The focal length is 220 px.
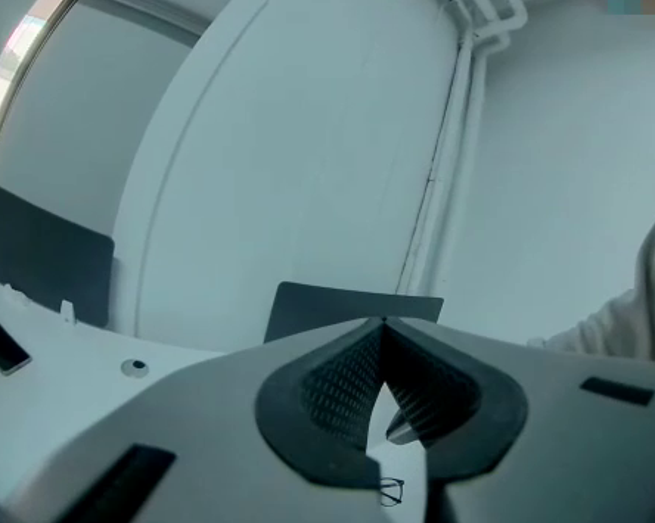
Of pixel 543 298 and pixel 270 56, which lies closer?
pixel 270 56

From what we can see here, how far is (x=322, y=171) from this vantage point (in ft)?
2.472

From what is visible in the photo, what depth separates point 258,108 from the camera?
0.598 meters

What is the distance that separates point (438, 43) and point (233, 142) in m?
1.373

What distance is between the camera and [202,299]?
68.2cm

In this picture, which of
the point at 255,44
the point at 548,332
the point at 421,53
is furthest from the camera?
the point at 421,53

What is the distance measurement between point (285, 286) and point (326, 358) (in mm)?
599

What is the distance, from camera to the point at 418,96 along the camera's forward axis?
86.4 centimetres

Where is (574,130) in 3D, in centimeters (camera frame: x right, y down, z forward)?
(126.5, -62.8, 56.8)

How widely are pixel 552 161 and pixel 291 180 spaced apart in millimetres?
1286

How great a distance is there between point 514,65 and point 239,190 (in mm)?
1947

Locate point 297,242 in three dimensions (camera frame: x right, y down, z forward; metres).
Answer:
(-0.104, -0.064, 0.777)

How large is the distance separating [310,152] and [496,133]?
3.936 ft

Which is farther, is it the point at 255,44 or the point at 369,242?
the point at 369,242

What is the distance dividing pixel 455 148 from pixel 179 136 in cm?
127.0

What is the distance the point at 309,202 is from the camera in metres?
0.761

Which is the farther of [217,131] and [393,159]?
[393,159]

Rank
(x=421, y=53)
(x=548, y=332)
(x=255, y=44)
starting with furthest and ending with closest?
1. (x=421, y=53)
2. (x=548, y=332)
3. (x=255, y=44)

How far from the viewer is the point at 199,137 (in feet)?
1.824

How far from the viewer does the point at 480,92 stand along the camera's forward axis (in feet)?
3.301

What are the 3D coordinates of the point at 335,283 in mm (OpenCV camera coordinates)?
(30, 87, 892)

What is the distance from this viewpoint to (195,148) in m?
0.560

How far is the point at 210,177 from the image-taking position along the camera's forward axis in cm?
60.3
